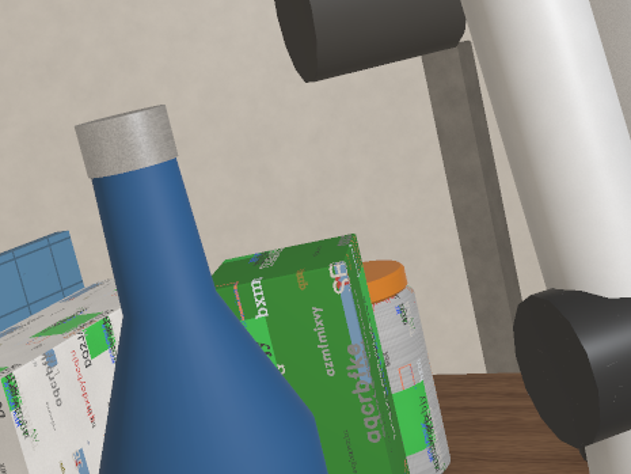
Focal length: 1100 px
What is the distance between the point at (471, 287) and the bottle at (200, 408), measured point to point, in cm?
230.2 centimetres
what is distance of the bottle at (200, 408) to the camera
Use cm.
34.3 centimetres
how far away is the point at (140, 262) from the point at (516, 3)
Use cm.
21.7 centimetres
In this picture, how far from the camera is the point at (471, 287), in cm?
260.8 centimetres
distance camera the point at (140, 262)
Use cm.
34.8 centimetres
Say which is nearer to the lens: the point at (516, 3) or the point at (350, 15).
the point at (516, 3)
